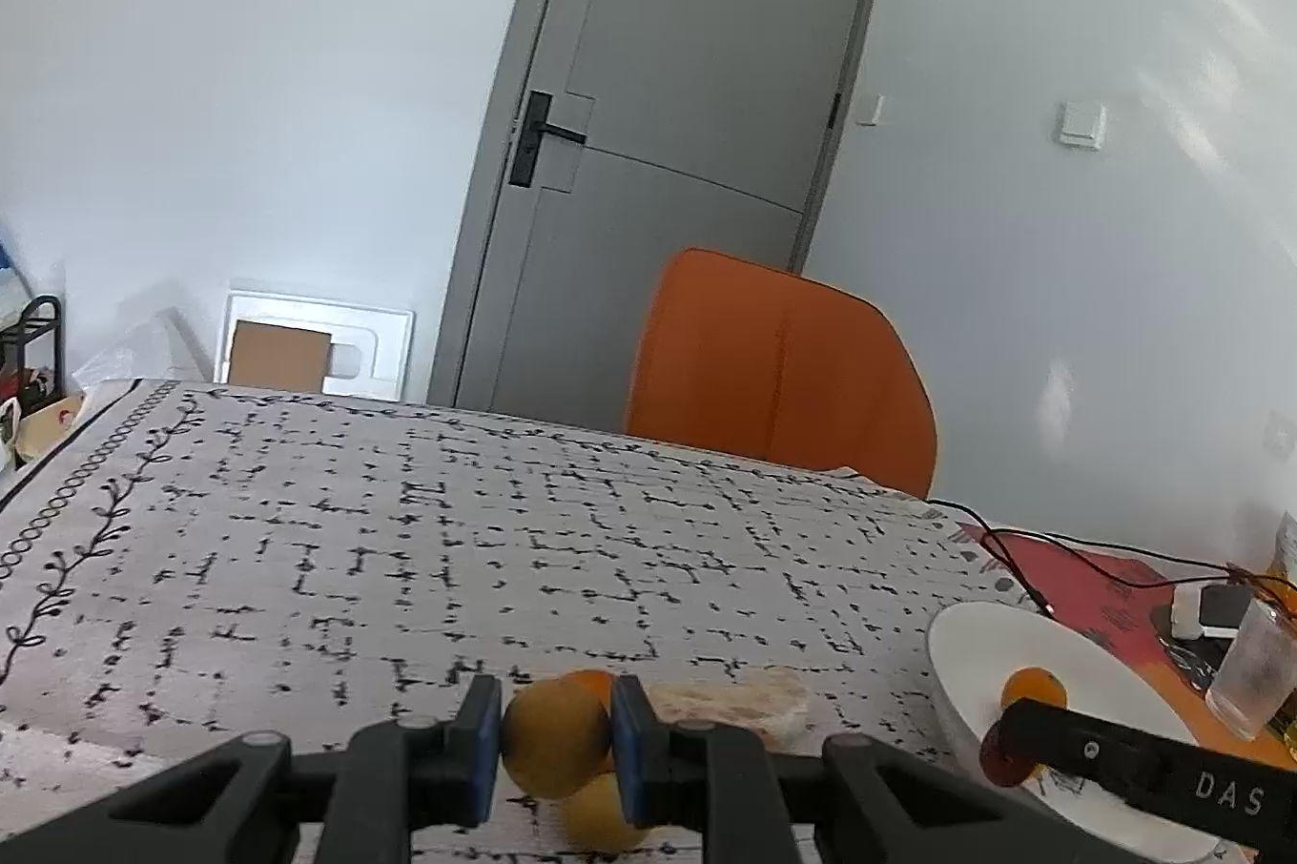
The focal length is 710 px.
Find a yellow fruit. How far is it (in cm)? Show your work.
Pixel: (553, 724)
Edge pixels: (555, 678), (555, 798)
Span in pixels = 798 − 678 = 120 px
True span ≈ 2.4 cm
Distance = focal length × true span / span in pixels = 710 × 2.4 / 120 = 14.2 cm
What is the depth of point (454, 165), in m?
1.465
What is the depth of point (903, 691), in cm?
32.5
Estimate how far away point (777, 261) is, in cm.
170.3
